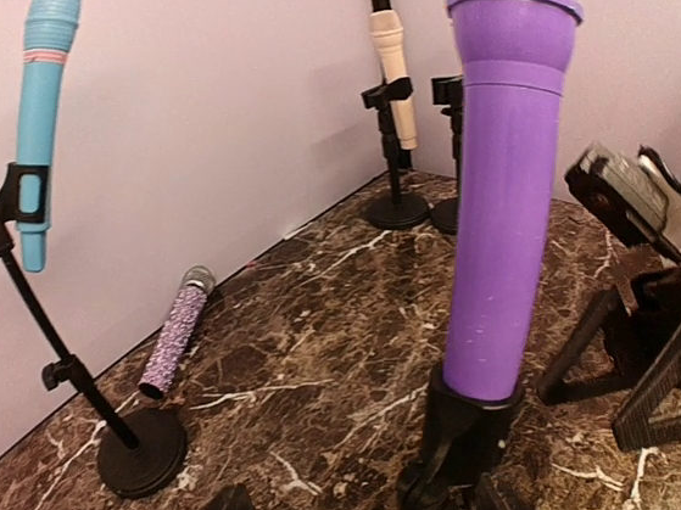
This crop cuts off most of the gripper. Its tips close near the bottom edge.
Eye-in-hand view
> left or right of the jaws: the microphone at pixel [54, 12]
Left.
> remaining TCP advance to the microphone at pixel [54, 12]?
Roughly 20.1 cm.
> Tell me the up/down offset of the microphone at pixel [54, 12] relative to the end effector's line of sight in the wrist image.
18.3 cm up.
